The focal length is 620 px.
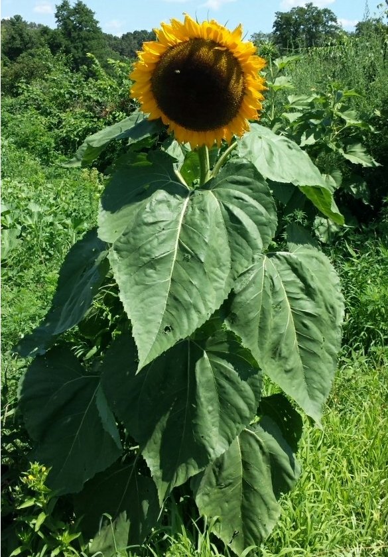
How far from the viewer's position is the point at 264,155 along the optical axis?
6.19 ft

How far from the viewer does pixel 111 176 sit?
1.96 m

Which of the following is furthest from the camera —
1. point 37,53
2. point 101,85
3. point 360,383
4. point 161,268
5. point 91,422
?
point 37,53

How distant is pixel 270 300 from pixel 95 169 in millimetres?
5565

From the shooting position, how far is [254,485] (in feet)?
6.97

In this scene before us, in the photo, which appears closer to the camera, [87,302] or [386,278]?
[87,302]

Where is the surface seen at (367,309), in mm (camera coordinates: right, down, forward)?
(982, 179, 3514)

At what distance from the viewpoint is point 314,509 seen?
221 cm

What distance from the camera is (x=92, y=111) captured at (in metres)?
11.9

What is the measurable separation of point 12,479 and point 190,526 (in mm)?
665

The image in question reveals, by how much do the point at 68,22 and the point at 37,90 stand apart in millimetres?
38683

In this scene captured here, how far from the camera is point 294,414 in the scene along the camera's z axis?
226 cm

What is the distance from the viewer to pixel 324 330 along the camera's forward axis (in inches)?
78.5

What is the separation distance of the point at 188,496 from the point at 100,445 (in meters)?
0.49

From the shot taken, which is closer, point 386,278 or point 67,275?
point 67,275

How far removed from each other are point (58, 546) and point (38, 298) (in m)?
2.29

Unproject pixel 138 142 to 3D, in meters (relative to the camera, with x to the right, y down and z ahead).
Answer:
(-0.19, -0.46, 2.08)

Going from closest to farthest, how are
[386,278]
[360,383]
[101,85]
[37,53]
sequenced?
[360,383] → [386,278] → [101,85] → [37,53]

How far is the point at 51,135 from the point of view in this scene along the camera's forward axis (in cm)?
1058

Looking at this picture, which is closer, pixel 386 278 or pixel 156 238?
pixel 156 238

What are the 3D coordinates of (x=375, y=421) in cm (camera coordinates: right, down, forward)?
(81, 64, 277)

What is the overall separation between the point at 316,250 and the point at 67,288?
88 cm

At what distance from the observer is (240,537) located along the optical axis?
2100 mm
